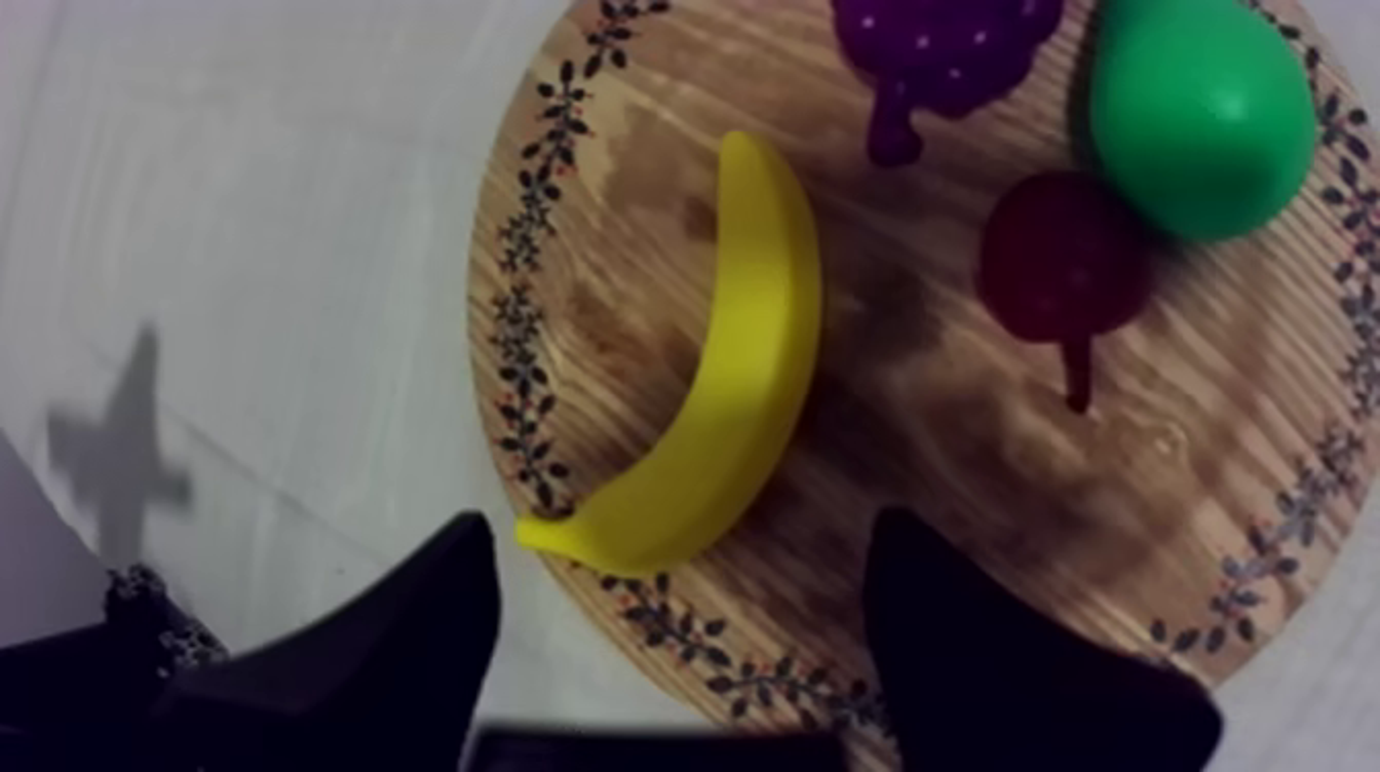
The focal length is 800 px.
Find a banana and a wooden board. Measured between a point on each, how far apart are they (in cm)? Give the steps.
Banana: at (750, 358), depth ≈ 21.5 cm
Wooden board: at (988, 483), depth ≈ 22.7 cm
Offset across the image ≈ 8.1 cm
Depth offset = 22.7 - 21.5 = 1.2 cm
Distance = sqrt(offset across the image^2 + depth offset^2) = sqrt(8.1^2 + 1.2^2) = 8.2 cm
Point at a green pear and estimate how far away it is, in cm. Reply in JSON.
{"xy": [1198, 111], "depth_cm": 15.2}
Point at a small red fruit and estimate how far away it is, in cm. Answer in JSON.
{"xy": [1064, 249], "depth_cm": 17.8}
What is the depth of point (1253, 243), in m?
0.19
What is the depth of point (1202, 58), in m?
0.15
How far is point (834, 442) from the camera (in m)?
0.24
